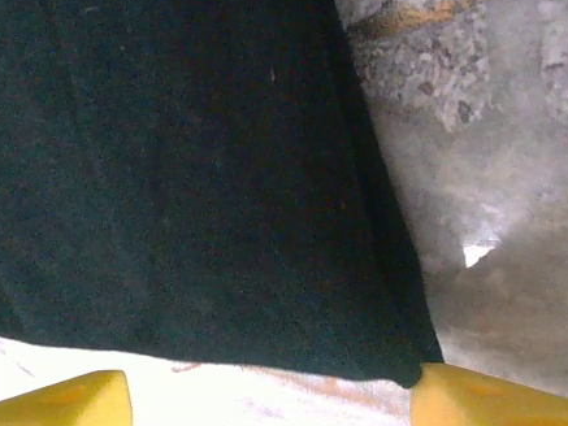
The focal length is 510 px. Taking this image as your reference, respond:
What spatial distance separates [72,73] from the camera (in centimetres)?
10.3

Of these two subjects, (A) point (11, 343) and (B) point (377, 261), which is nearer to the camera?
(B) point (377, 261)

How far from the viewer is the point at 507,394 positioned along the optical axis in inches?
3.09

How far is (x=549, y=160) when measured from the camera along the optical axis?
7.5cm

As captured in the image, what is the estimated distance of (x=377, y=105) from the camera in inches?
3.32

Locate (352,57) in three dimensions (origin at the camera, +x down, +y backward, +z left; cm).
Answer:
(-2.5, -8.2, -1.1)

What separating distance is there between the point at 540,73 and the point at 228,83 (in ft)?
0.16

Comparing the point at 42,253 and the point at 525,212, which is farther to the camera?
the point at 42,253

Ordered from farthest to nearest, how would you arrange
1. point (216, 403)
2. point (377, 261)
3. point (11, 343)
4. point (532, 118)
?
point (11, 343), point (216, 403), point (377, 261), point (532, 118)

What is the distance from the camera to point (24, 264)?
157 millimetres

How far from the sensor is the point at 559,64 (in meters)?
0.07

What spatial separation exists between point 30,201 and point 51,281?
1.13 inches

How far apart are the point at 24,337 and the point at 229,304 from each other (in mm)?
120

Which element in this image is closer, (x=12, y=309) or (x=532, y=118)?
(x=532, y=118)

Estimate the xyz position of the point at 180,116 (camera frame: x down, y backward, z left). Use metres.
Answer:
(-0.018, -0.094, 0.020)

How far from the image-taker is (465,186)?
8.4 centimetres

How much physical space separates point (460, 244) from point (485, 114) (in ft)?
0.08

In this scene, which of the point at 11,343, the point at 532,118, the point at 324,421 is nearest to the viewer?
the point at 532,118

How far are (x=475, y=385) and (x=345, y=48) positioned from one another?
0.06m

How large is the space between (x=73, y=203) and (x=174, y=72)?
56 millimetres

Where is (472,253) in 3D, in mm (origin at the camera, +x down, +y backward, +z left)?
(7, -90, -33)

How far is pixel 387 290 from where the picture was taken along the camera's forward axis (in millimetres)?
96

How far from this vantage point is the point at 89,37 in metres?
0.10
